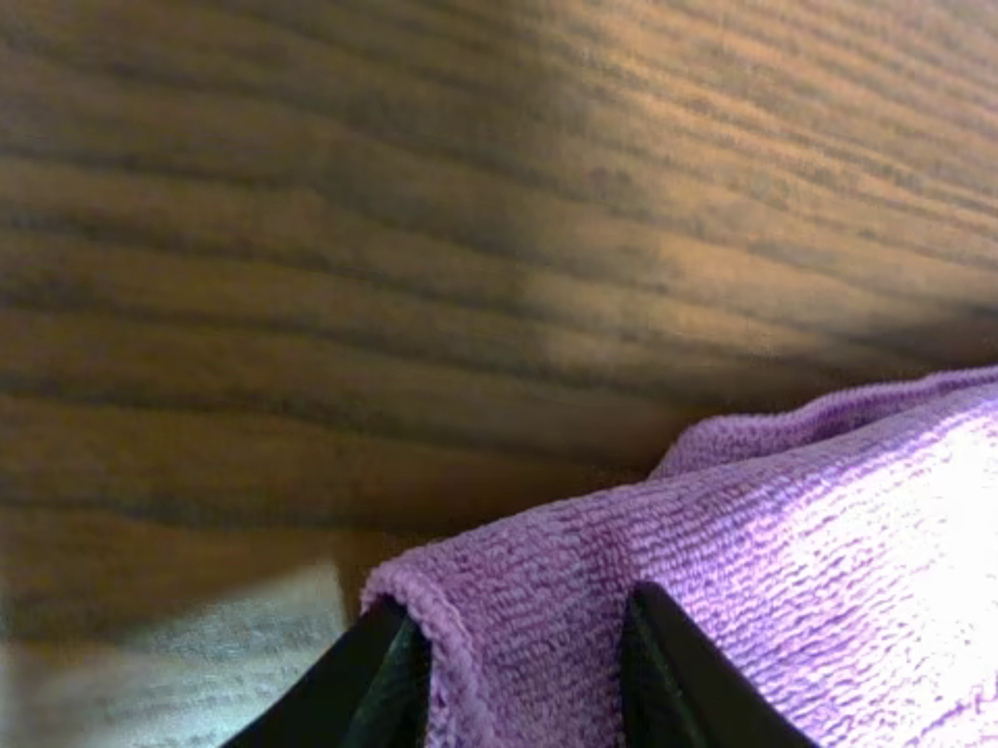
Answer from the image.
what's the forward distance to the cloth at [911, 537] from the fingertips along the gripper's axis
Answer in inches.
1.3 inches
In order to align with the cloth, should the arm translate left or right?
Right
